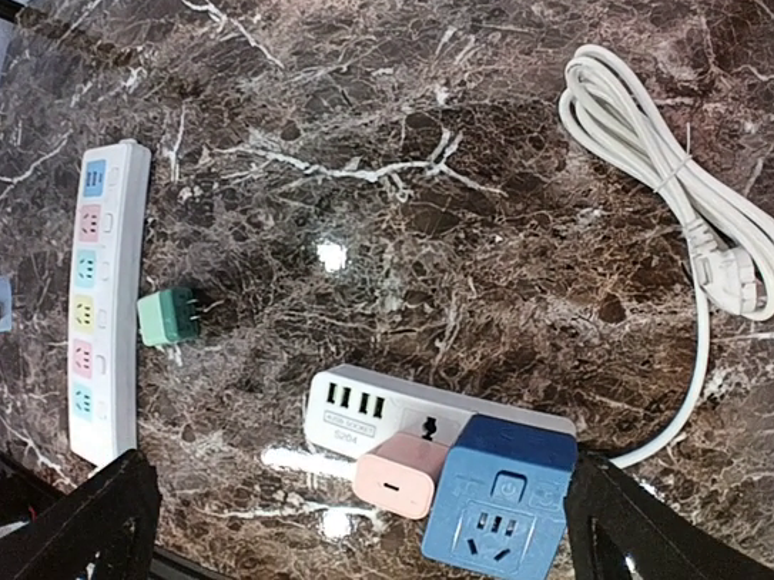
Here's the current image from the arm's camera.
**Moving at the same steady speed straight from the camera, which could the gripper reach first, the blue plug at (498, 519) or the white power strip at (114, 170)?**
the blue plug

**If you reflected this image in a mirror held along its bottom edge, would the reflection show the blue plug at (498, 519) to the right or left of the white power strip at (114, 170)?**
right

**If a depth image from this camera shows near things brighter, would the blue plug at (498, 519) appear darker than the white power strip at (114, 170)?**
no

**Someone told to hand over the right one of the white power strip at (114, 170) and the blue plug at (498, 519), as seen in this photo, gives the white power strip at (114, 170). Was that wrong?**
yes

